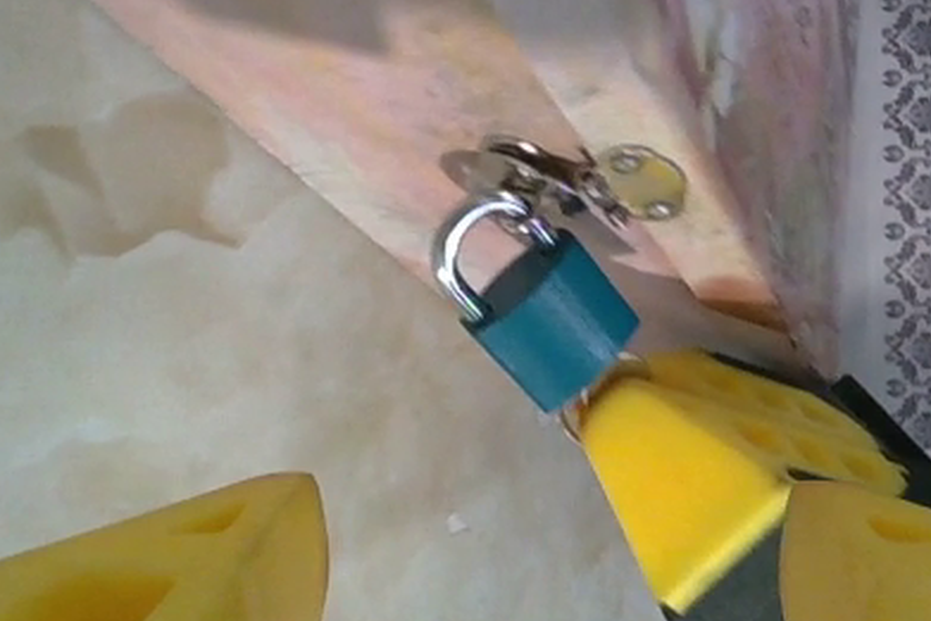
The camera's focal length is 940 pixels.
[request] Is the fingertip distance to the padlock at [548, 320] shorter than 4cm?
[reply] no
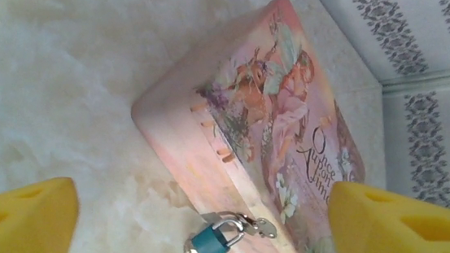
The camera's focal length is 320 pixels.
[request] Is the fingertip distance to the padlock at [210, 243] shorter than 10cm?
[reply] no
